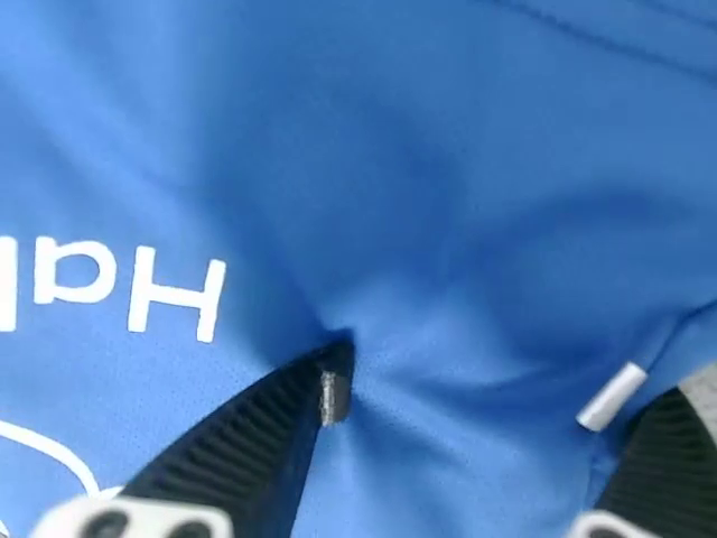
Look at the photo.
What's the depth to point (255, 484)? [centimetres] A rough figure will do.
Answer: 8 cm.
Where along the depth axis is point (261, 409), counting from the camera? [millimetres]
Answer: 102 mm.
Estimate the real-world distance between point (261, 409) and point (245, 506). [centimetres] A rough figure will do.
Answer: 2 cm.
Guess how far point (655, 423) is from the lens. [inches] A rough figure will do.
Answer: 4 in.
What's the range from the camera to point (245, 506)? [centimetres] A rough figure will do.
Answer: 8 cm.
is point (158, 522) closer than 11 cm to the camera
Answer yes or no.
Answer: Yes.
